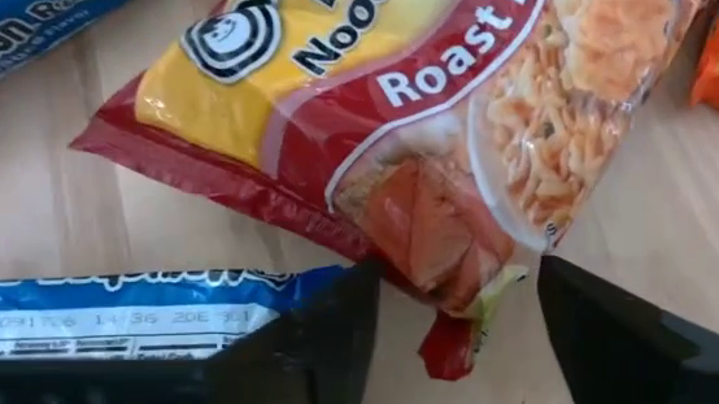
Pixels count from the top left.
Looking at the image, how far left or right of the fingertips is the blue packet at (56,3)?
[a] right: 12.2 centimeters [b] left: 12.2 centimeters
[b] left: 12.2 centimeters
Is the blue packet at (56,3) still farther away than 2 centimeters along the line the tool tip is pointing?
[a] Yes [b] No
[a] Yes
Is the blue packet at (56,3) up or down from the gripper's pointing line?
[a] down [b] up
[b] up
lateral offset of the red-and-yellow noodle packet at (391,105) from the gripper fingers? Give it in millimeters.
Left: 16 millimeters.
